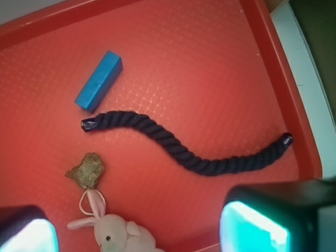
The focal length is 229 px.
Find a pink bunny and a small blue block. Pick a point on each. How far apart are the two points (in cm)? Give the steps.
Pink bunny: at (121, 241), depth: about 21.7 cm
Small blue block: at (99, 82), depth: about 22.2 cm
Difference in the image plane: about 15.5 cm
Depth difference = 22.2 - 21.7 = 0.5 cm
Distance = sqrt(difference in the image plane^2 + depth difference^2) = sqrt(15.5^2 + 0.5^2) = 15.5 cm
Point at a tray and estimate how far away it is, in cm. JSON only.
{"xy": [15, 32], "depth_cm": 24.1}
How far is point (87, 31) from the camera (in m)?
0.248
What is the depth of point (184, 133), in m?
0.248
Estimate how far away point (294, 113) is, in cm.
23.9
